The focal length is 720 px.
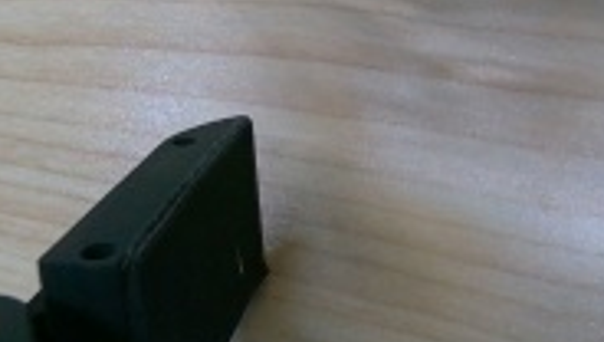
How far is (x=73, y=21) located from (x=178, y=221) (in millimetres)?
74

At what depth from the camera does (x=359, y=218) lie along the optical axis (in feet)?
0.35

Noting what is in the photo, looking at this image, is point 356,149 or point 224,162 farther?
point 356,149

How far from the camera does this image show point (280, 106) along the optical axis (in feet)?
0.39

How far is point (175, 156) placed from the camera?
84 mm

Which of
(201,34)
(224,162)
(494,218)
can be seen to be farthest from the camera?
(201,34)

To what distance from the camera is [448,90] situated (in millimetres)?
115

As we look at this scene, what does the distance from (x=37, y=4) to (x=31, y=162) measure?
0.105 ft

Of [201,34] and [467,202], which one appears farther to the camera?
[201,34]

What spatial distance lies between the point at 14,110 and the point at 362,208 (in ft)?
0.20

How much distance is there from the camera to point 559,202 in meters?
0.10

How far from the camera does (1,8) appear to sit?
138 millimetres

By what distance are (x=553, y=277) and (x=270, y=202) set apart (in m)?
0.04

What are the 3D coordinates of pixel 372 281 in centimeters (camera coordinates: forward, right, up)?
(10.4, 1.0, -1.6)

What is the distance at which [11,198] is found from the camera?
0.394ft

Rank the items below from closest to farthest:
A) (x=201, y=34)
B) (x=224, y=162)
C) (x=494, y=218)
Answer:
(x=224, y=162)
(x=494, y=218)
(x=201, y=34)

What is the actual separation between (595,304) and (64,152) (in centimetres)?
8.5

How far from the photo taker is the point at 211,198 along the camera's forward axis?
80 millimetres

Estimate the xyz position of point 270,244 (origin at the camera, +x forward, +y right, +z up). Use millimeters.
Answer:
(109, -4, -11)

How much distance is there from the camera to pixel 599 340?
0.09 m

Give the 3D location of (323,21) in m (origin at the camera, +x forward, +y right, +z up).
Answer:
(0.125, 0.004, 0.026)

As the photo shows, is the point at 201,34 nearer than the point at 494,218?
No
